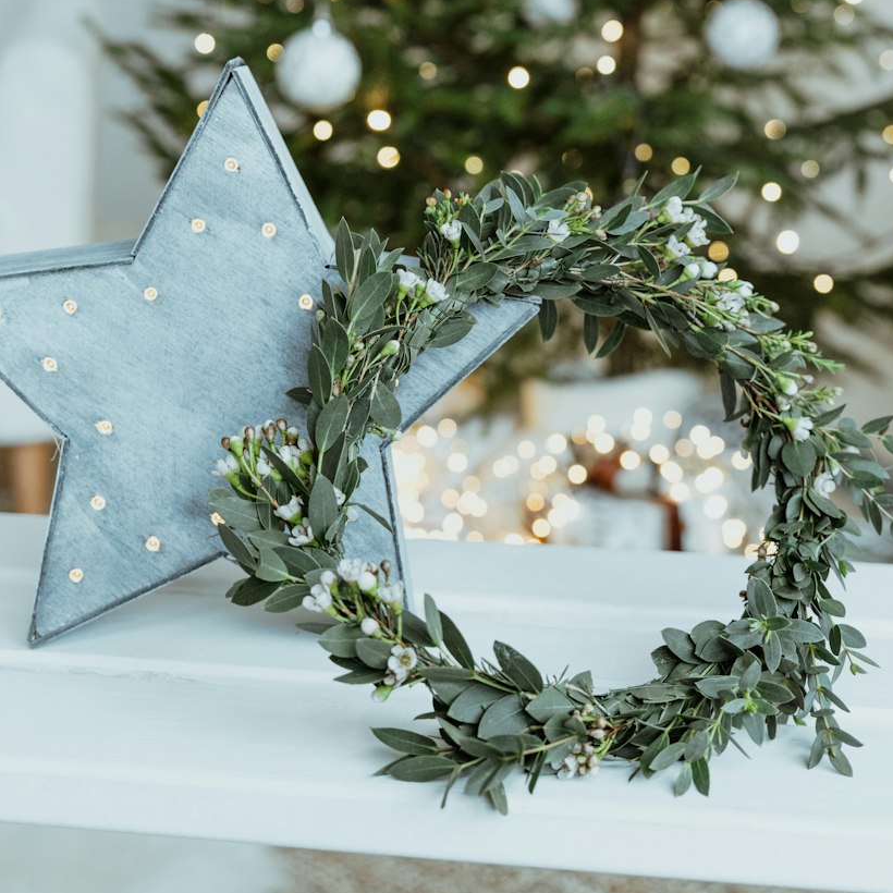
The green foliage garland at (611, 297) is at a depth of 1.20 m.
Along the camera's viewing axis, the galvanized star surface at (175, 359) is 1.21 m out.
A string stretched from the galvanized star surface at (175, 359) to the green foliage garland at (611, 297) would measure 0.23 m.
From where the picture was taken, point (539, 600) is about 1.24 m away.
